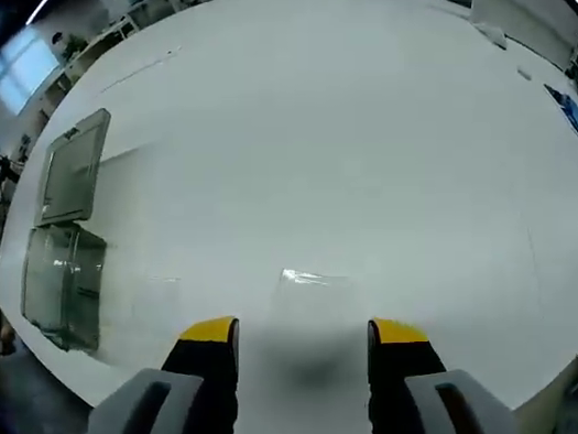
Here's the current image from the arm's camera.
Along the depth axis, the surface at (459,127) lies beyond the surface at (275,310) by 4.0cm.
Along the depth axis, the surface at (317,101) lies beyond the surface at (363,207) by 5.2cm.
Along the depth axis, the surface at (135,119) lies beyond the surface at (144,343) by 12.0cm.
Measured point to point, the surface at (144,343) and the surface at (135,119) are 29.0cm apart.
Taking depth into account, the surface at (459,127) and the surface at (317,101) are 15.5cm apart.
